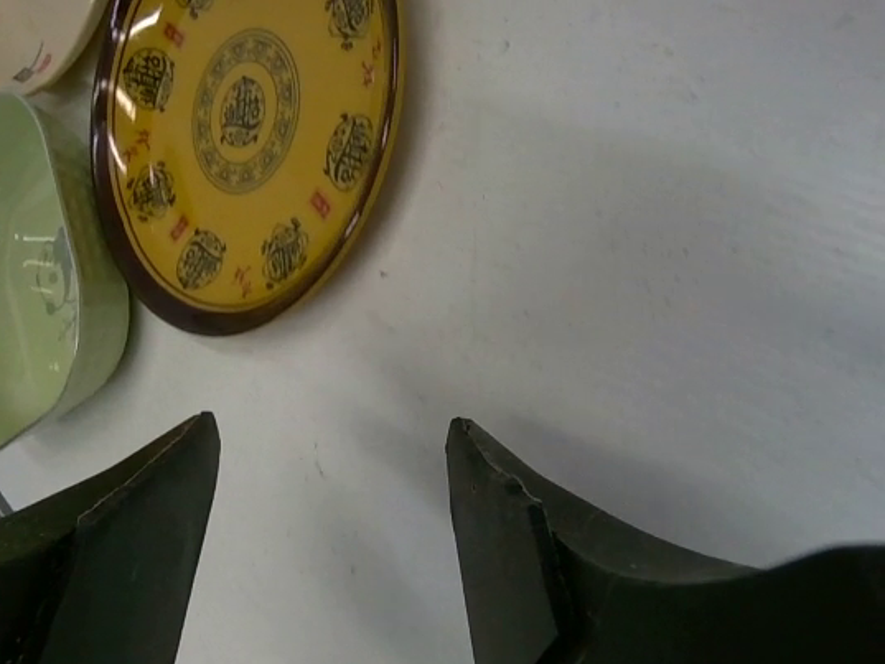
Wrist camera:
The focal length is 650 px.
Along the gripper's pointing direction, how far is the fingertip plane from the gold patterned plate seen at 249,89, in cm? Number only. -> 13.0
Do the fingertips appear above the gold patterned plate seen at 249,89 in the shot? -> no
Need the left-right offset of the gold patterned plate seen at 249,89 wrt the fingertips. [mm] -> left 32
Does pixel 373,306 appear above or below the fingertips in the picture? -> above
